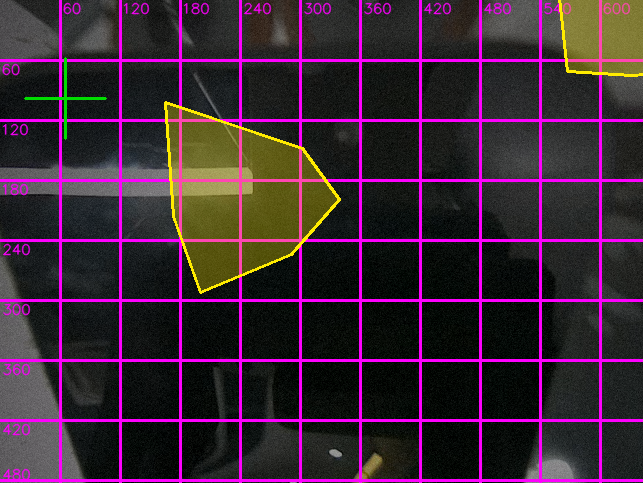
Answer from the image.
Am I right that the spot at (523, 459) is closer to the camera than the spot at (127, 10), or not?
yes
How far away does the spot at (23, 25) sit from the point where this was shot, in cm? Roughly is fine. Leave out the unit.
26
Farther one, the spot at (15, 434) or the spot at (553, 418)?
spot at (15, 434)
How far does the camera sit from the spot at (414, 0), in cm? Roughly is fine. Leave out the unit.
20
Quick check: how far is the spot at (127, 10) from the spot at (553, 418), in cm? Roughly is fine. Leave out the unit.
27
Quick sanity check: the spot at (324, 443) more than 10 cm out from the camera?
no
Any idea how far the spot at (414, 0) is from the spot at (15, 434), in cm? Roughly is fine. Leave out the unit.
33
